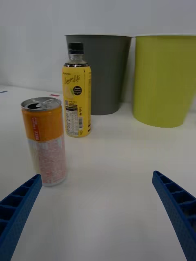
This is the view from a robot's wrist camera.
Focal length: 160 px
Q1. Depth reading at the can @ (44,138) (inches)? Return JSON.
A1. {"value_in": 8.3}

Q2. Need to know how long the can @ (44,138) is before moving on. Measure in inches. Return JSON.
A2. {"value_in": 5.4}

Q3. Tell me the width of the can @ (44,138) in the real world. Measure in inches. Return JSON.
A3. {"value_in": 1.9}

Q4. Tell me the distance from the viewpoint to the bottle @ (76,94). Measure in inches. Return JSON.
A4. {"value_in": 13.3}

